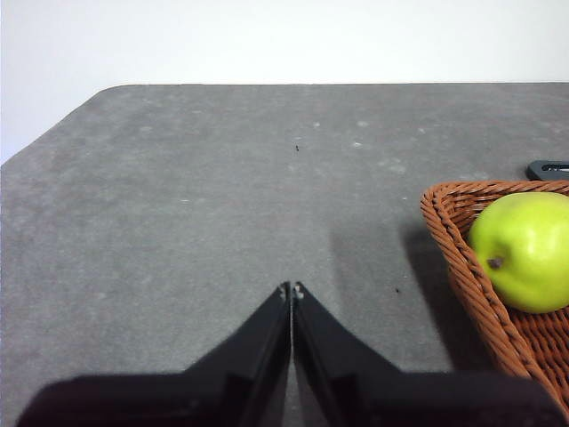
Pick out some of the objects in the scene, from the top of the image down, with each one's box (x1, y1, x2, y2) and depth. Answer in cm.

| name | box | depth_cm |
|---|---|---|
| black plastic object | [526, 160, 569, 181] | 45.0 |
| brown wicker basket | [421, 181, 569, 419] | 24.0 |
| green apple | [469, 192, 569, 313] | 22.8 |

